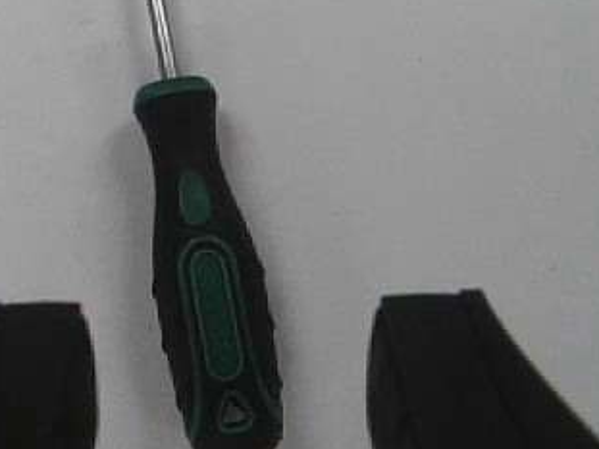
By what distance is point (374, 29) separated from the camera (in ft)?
1.006

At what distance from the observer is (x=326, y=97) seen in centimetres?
30.2

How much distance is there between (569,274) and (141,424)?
0.138m

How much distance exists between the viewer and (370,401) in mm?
118

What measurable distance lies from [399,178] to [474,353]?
20.6 centimetres

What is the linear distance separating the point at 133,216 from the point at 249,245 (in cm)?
4.4

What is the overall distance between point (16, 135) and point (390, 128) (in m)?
0.117

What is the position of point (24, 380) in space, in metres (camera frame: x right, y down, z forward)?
(-0.027, 0.015, 0.094)

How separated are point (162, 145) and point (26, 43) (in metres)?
0.062

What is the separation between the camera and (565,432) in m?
0.090

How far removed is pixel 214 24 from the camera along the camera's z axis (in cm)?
30.0

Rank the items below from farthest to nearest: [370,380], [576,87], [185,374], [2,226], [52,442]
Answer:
1. [576,87]
2. [2,226]
3. [185,374]
4. [370,380]
5. [52,442]

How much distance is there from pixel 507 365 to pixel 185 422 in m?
0.178

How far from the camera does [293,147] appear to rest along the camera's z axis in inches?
11.77

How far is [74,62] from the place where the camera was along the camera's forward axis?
29.3 centimetres

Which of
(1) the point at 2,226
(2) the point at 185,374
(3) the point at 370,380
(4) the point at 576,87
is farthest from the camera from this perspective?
(4) the point at 576,87

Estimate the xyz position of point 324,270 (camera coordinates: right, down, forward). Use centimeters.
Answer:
(0.8, 1.4, 29.6)

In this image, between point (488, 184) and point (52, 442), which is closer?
point (52, 442)

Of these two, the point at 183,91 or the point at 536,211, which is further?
the point at 536,211

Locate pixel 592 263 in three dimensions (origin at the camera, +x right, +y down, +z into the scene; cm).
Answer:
(9.0, 1.1, 30.6)

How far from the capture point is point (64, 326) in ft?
0.331

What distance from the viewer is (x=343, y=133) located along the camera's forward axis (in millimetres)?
301
